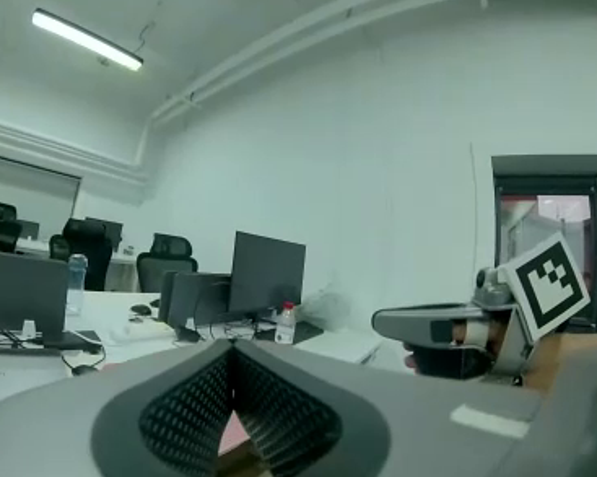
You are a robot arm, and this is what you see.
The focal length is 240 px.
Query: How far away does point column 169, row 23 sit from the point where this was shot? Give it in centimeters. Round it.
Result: 184
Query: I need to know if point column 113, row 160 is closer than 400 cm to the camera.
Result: yes
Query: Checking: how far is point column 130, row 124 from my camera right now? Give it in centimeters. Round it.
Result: 290
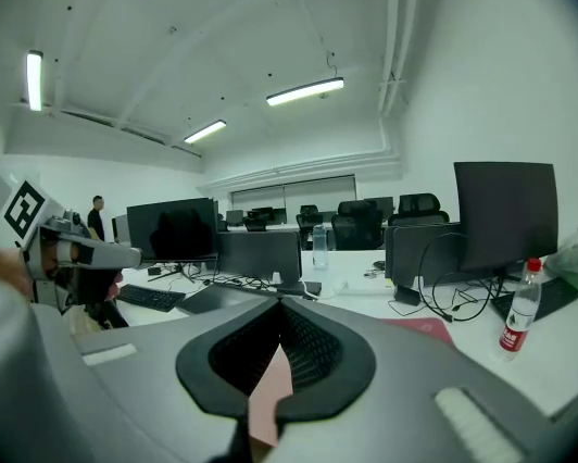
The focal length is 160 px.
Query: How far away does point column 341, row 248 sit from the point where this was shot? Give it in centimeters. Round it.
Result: 196
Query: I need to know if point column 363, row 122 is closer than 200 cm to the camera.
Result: no
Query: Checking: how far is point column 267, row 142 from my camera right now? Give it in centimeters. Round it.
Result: 373
